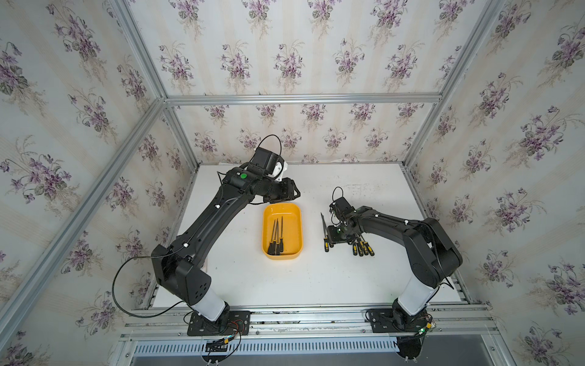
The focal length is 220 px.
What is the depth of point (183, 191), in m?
1.159
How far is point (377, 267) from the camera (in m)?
0.882
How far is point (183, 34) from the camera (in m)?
0.793
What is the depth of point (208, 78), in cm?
91.9
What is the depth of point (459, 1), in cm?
74.2
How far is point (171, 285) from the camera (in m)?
0.450
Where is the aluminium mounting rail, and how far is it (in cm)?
(337, 321), 76.4 cm
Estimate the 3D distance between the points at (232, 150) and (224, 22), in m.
0.578
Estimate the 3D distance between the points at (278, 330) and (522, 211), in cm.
84.1
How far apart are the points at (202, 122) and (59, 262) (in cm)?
74.2
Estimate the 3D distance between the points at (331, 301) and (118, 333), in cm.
71.5
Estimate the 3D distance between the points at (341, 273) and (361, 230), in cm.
27.2
